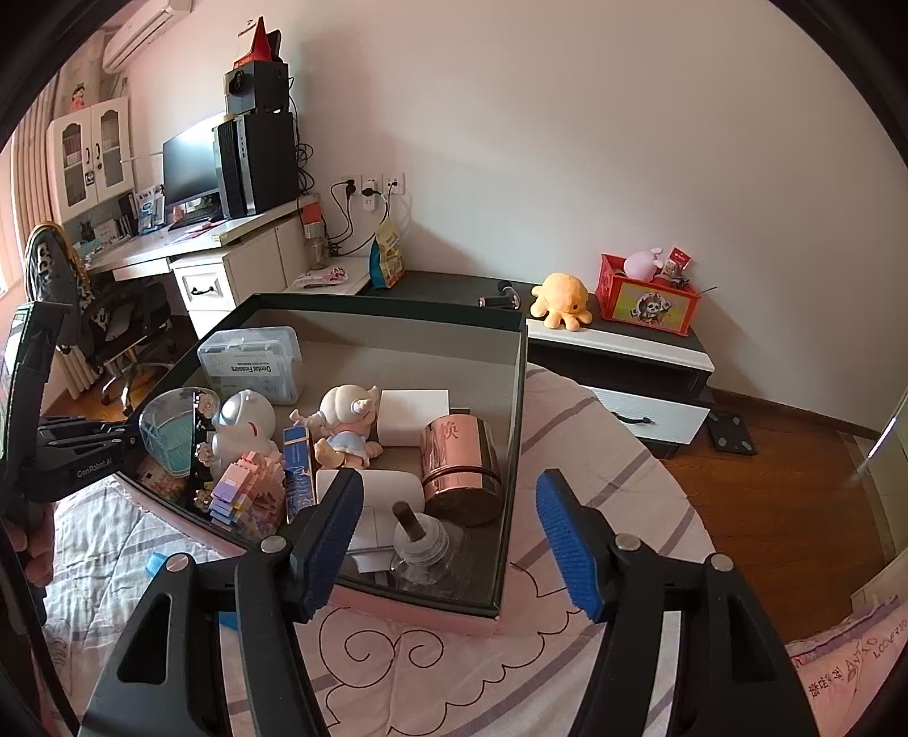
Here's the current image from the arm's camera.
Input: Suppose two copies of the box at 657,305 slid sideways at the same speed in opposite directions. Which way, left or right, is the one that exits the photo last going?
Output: left
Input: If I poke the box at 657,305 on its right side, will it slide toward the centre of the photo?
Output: yes
